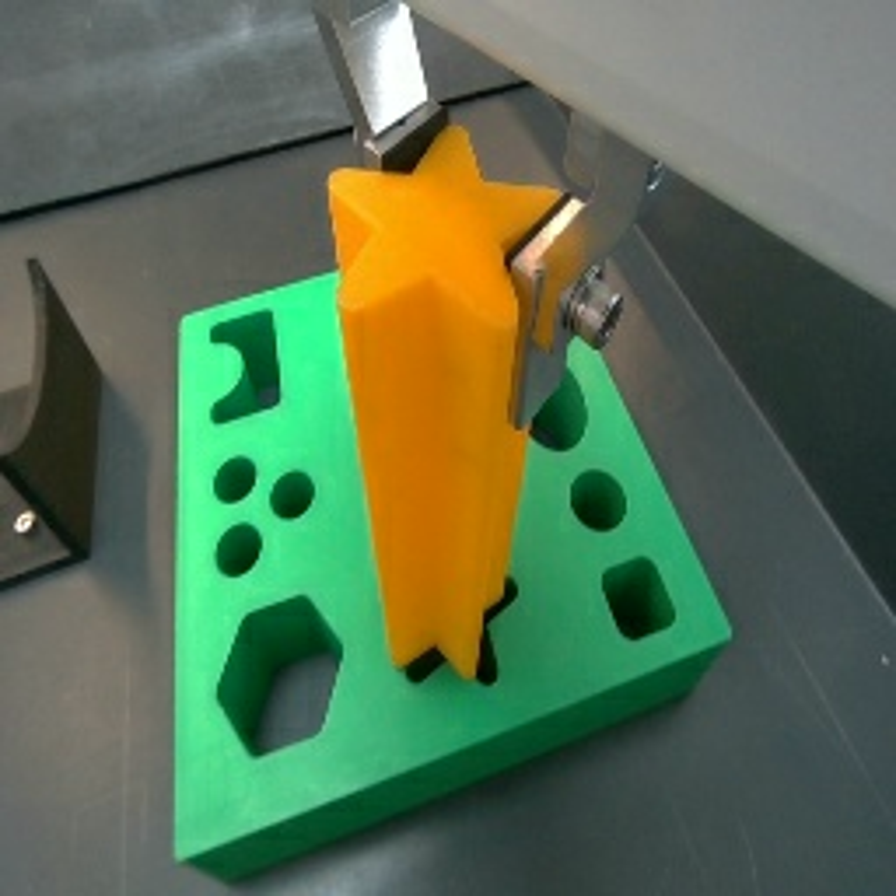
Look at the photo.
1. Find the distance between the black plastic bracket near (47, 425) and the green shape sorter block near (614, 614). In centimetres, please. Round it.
31 cm.
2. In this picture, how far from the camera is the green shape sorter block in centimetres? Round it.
28 cm.
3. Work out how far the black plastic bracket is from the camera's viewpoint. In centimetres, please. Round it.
30 cm.
